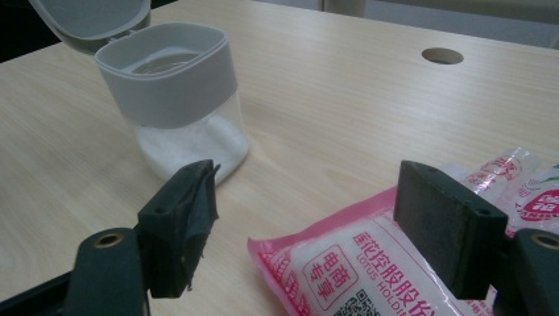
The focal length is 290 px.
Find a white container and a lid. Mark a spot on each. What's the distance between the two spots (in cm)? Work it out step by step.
White container: pixel (165, 62), depth ≈ 21.8 cm
Lid: pixel (87, 23), depth ≈ 18.8 cm
Offset in the image plane ≈ 4.3 cm
Depth offset = 21.8 − 18.8 = 3.0 cm
Straight-line distance = √(offset in the image plane² + depth offset²) = √(4.3² + 3.0²) = 5.2 cm
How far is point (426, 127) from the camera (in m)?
0.270
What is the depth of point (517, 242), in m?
0.060
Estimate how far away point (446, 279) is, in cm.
7.2
